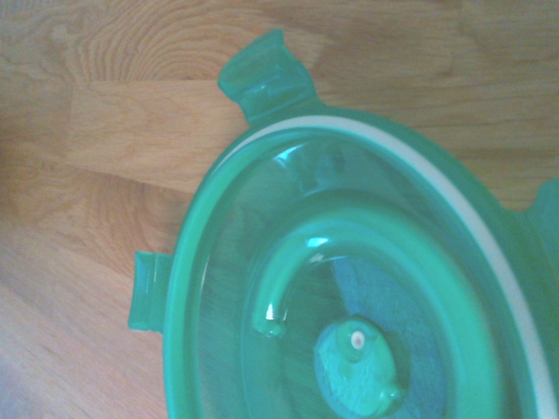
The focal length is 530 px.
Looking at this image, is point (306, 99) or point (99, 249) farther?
point (99, 249)

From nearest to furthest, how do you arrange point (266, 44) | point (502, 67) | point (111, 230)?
point (502, 67)
point (266, 44)
point (111, 230)

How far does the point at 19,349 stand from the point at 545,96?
0.37m

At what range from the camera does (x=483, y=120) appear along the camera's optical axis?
14.8cm

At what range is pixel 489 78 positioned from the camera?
0.15m

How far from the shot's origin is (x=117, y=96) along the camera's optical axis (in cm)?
28.7

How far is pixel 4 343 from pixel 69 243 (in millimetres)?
131

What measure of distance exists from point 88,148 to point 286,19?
0.526 feet

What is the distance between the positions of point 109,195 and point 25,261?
12.3 centimetres

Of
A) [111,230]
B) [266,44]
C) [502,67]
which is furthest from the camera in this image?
[111,230]

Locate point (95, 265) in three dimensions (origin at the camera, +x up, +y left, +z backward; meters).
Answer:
(-0.034, 0.104, -0.299)

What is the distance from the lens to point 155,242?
0.26 metres

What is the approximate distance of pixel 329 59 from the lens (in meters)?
0.19

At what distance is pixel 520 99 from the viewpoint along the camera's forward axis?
0.466 feet

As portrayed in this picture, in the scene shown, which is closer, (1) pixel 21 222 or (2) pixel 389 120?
(2) pixel 389 120

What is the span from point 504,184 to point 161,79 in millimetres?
174

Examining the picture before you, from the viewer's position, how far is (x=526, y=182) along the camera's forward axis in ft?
0.46

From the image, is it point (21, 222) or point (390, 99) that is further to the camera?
point (21, 222)

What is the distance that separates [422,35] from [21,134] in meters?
0.32

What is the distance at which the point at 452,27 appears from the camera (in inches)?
6.10

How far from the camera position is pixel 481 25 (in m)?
0.15

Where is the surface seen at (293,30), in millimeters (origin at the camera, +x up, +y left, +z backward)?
(65, -5, -199)

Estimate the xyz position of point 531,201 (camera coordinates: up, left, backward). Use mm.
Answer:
(1, -65, -139)
